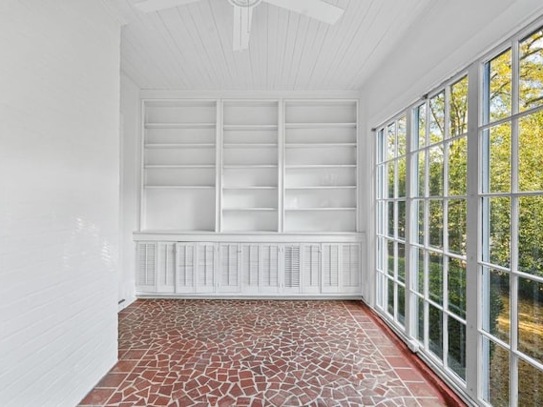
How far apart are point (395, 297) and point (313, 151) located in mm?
2221

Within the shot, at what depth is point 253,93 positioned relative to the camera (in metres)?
4.05

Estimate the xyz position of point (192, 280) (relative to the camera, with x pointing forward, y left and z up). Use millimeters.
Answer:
(3926, 1067, -1040)

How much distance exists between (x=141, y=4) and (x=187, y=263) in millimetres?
2959

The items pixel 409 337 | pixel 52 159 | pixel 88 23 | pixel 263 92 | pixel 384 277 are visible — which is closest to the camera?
pixel 52 159

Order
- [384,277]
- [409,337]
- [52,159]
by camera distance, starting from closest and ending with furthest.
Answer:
1. [52,159]
2. [409,337]
3. [384,277]

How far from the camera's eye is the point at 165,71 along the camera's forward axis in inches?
136

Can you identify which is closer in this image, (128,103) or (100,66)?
(100,66)

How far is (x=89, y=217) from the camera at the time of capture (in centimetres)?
202

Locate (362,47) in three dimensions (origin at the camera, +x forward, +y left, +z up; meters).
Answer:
(2.88, -0.89, 1.54)

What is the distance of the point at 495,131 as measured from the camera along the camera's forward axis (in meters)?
1.70

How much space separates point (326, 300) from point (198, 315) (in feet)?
5.48

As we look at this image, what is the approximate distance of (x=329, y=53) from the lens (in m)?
3.02

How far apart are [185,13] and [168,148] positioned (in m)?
2.17

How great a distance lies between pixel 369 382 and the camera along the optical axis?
2156 mm

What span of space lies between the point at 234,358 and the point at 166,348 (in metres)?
0.65

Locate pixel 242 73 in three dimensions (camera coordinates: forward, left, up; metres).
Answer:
(3.53, 0.35, 1.57)

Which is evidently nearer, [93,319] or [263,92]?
[93,319]

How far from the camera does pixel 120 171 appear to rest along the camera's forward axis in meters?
3.70

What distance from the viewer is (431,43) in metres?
2.25

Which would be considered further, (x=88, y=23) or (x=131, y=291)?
(x=131, y=291)

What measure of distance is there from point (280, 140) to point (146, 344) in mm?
2868

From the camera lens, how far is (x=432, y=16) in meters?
2.23
